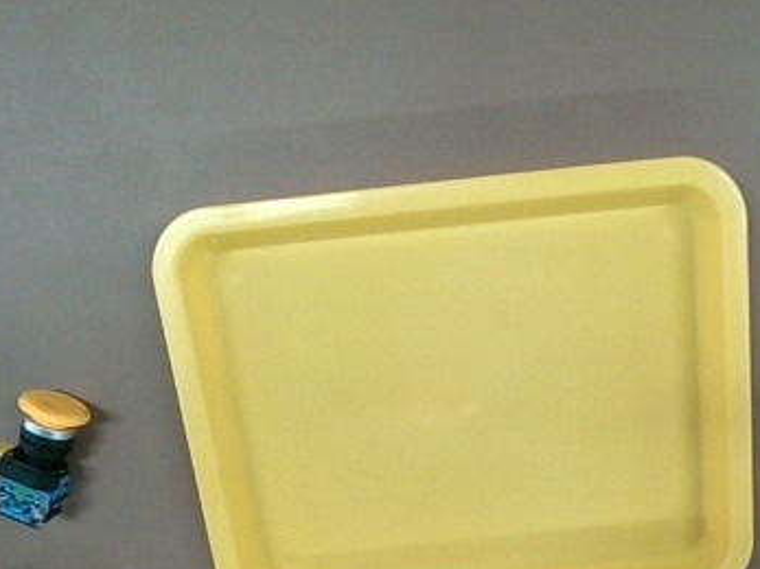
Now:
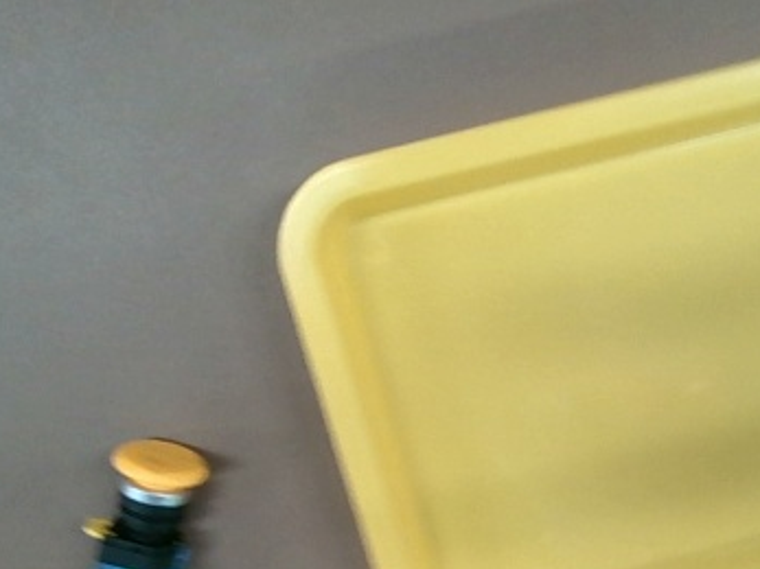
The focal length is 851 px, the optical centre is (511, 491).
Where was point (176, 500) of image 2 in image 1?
[62, 436]
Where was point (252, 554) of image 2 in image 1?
[120, 491]
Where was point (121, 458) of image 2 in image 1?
[24, 399]
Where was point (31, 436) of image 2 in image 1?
out of view
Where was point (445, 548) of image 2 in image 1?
[267, 508]
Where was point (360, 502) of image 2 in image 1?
[194, 457]
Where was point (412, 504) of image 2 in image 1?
[243, 469]
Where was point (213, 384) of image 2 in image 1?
[105, 356]
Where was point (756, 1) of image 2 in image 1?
[526, 132]
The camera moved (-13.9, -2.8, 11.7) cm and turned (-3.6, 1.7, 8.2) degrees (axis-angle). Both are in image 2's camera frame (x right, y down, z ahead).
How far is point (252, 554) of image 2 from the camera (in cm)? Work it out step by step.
In image 1: (120, 491)
Lens distortion: small
Corrected for the turn = (120, 491) rotated by (3.6, -1.7, -8.2) degrees = (89, 496)
Shift in x = 89 - 252 = -163 px
Pixels from centre = 89 - 511 = -422 px
Depth = (focal length * move right - pixels from centre * move ahead) / shift = (851 * (-13.9) - (-422) * 11.7) / (-163) = (-11828.9 - (-4937.4)) / (-163) = -6891.5 / (-163) = 42.3 cm
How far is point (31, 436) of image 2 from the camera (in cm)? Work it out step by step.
In image 1: out of view, so can't triangulate
Depth: about 38.2 cm
